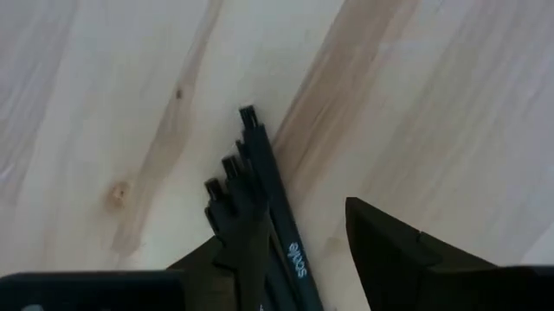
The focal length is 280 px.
If I wanted my jaws lined up with the black pens at column 272, row 186, how far would I slide sideways? Use a full sentence. Answer: The horizontal offset in the image from the tool tip to the black pens at column 272, row 186 is 1.3 centimetres left.
